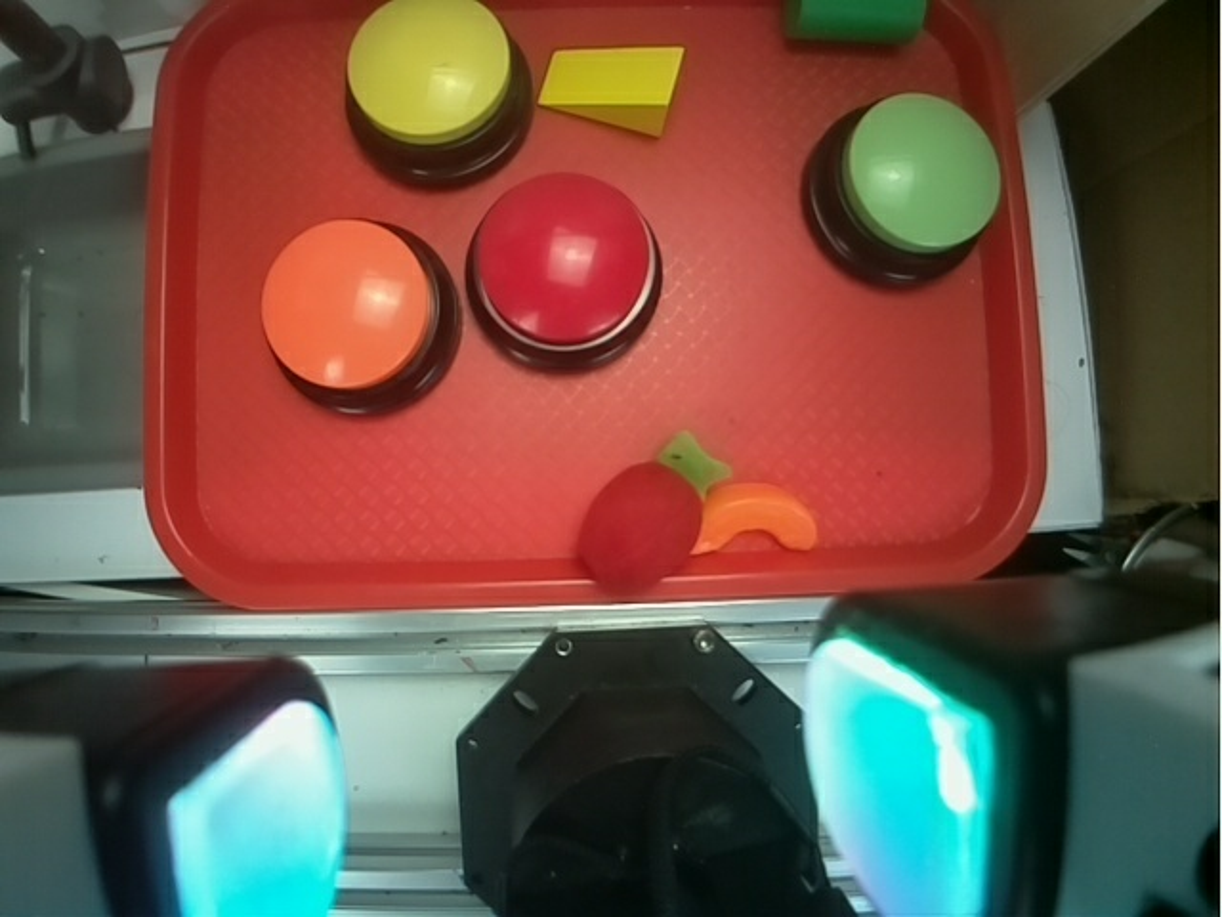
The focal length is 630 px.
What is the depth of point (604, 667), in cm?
27.1
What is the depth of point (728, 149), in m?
0.295
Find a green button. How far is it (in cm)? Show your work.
Location: (923, 172)
Opposite edges: (864, 117), (978, 230)
Size in pixels = √((978 − 864)² + (230 − 117)²) = 161 px
Physical size ≈ 7.0 cm
Distance from the camera = focal length × physical size ÷ size in pixels = 630 × 7.0 ÷ 161 = 27.4 cm
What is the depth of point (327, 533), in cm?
28.4
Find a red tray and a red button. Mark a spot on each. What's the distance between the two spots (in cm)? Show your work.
Red tray: pixel (888, 405), depth ≈ 29.2 cm
Red button: pixel (562, 256), depth ≈ 26.0 cm
Offset in the image plane ≈ 16.3 cm
Depth offset = 29.2 − 26.0 = 3.2 cm
Total distance = √(offset in the image plane² + depth offset²) = √(16.3² + 3.2²) = 16.6 cm
